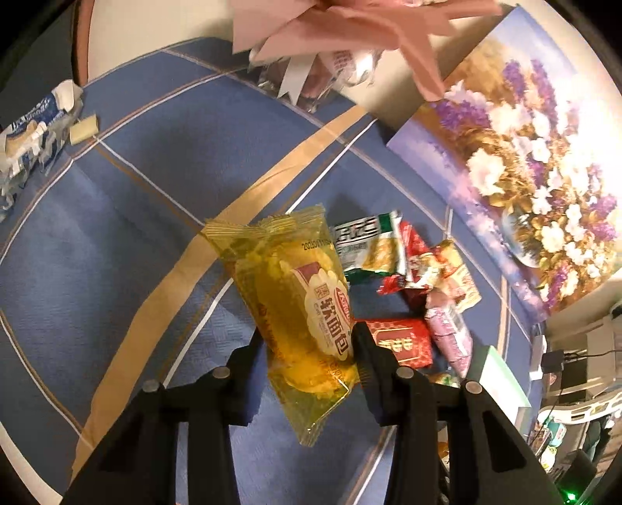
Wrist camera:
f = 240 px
* **depth reading for pixel [222, 178]:** 20.9 cm
* **camera proximity pixel [240, 388] vs pixel [204, 219]:** pixel [240, 388]
* **Distance (pixel [222, 178], pixel [152, 138]):** 10.5 cm
* **pixel [353, 112] depth (from camera):** 35.2 cm
* **distance to pixel [152, 138] minus distance to pixel [310, 450]:** 3.6 cm
* **pixel [230, 309] depth (from camera):** 17.3 cm
